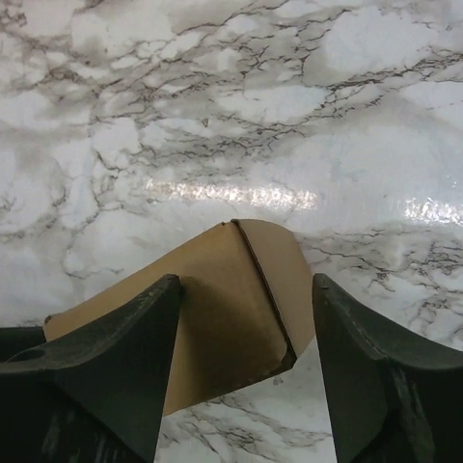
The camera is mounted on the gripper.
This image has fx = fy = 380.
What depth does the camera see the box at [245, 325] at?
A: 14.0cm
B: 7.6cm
A

